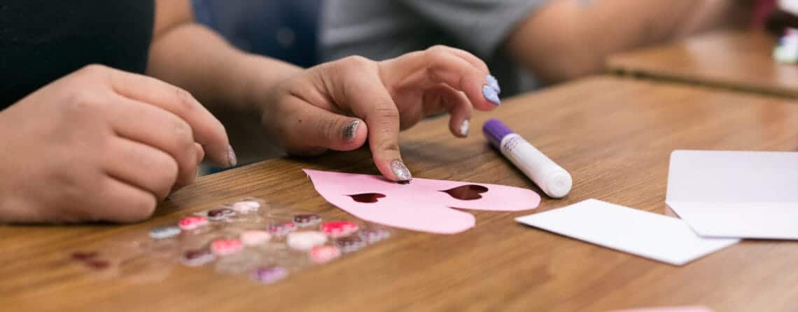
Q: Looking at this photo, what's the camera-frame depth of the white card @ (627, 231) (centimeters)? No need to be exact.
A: 68 cm.
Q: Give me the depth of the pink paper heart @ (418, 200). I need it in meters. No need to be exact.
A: 0.73 m.
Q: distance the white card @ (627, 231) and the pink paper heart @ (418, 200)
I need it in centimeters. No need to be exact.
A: 12 cm.
